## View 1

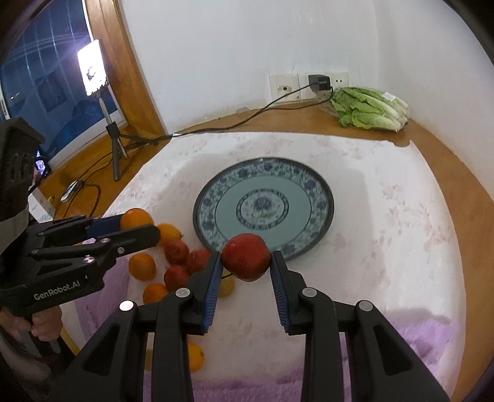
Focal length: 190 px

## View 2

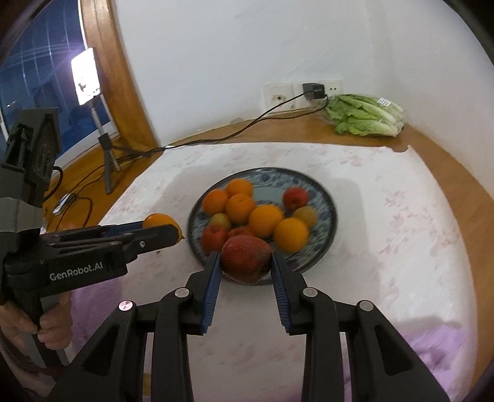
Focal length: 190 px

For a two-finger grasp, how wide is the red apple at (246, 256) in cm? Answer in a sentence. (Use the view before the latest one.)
The width of the red apple at (246, 256) is 3.0 cm.
